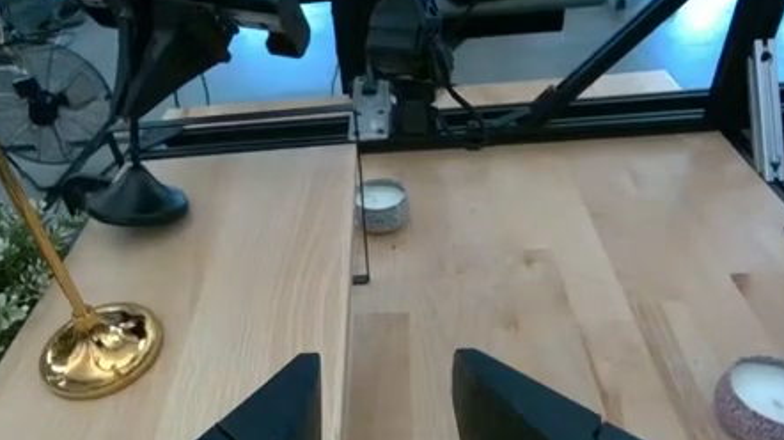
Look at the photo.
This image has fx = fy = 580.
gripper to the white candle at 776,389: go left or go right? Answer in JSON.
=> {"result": "right"}
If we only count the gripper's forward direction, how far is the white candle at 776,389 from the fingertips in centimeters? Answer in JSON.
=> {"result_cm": 23.4}
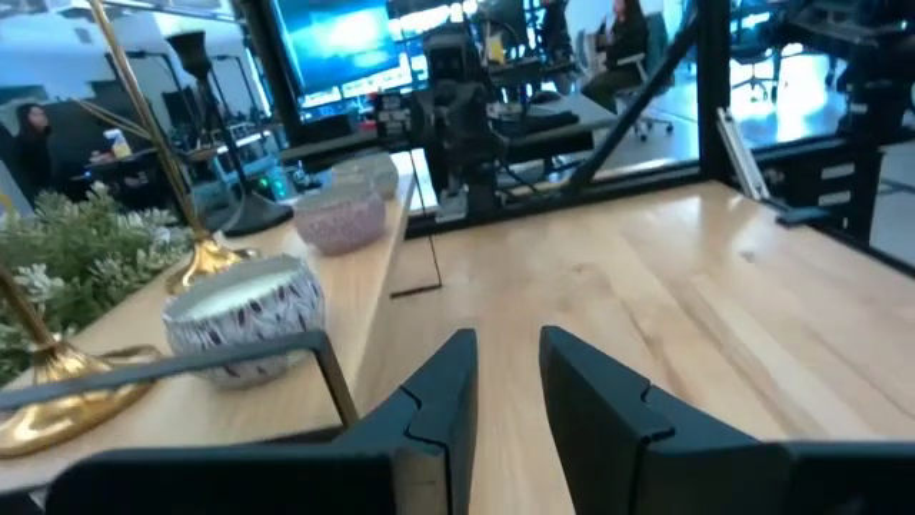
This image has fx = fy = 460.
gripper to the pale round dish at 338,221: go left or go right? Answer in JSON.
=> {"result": "left"}
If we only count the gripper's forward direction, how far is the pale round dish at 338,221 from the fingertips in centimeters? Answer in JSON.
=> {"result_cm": 19.5}
